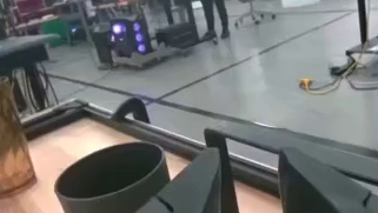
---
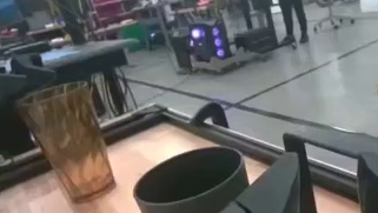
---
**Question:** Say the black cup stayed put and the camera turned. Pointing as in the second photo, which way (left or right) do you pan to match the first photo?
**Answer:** right

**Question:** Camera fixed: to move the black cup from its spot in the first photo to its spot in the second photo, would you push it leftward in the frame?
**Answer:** no

